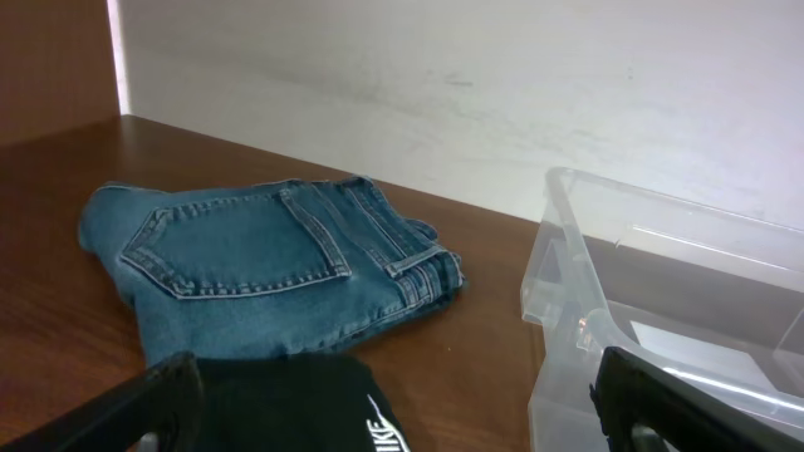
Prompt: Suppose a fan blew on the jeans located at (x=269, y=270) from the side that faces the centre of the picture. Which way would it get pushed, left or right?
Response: Left.

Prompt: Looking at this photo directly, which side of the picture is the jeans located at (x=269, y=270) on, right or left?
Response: Left.

